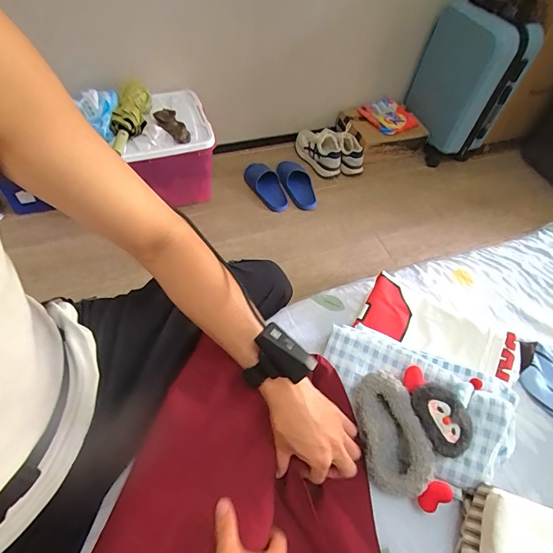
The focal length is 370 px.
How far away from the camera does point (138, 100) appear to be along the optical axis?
116.2 centimetres

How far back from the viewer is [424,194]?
147.5 centimetres

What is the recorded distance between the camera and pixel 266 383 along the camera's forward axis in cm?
43.7

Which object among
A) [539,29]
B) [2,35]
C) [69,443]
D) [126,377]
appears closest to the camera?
[2,35]

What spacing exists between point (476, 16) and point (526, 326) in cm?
111.0

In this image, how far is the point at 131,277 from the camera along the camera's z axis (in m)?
1.210

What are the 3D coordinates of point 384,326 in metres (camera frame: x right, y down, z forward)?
(0.182, 0.085, 0.627)

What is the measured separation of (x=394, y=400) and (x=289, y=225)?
37.14 inches

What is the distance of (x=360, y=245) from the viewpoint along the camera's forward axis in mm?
1326

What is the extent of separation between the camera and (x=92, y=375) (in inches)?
19.41

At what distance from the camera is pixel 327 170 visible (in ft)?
5.008

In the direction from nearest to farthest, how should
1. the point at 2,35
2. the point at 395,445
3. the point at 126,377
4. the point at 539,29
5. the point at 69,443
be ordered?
1. the point at 2,35
2. the point at 69,443
3. the point at 395,445
4. the point at 126,377
5. the point at 539,29

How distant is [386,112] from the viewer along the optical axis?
1583 millimetres

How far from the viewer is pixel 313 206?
143.3 centimetres

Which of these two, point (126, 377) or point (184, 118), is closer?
point (126, 377)

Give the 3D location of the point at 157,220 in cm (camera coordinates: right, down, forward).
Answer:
(-12.7, -6.0, 39.7)

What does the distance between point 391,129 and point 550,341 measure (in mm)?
1157

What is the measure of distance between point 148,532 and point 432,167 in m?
1.579

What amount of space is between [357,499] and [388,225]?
3.494 ft

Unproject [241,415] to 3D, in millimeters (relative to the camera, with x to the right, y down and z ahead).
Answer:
(-51, 202, 540)

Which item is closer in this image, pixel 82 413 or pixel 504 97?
pixel 82 413

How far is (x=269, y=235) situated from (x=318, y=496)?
37.90 inches
